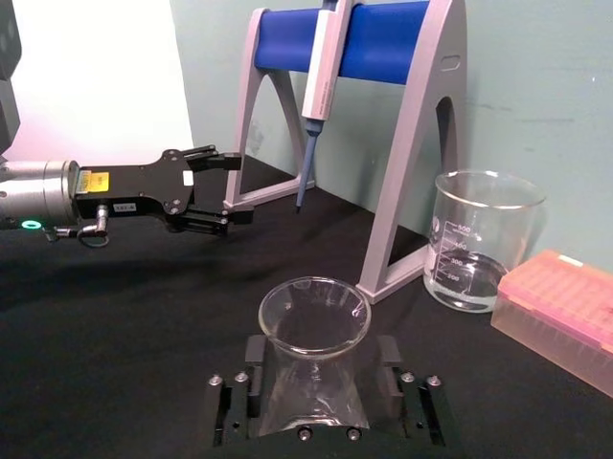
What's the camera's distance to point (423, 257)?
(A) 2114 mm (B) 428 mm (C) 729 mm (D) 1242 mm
B
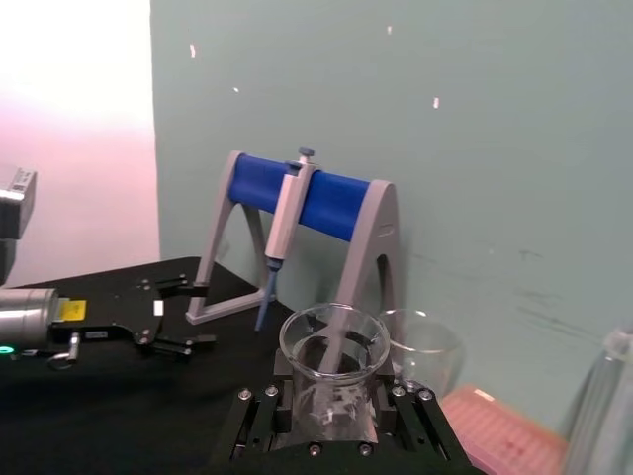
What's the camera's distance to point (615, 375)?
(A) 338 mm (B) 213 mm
A
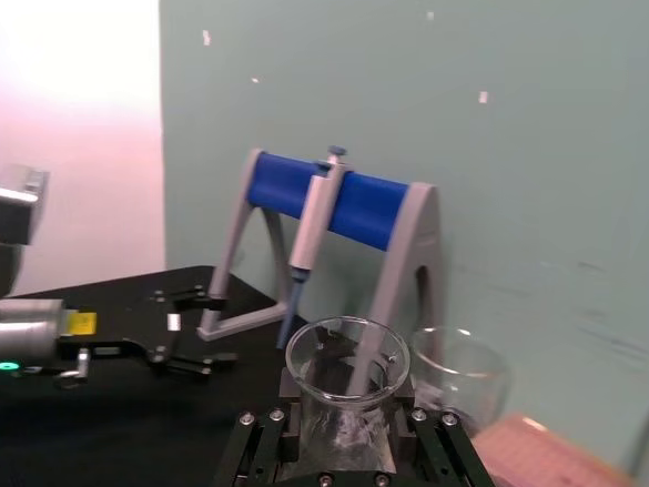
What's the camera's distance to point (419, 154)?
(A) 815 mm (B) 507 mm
B
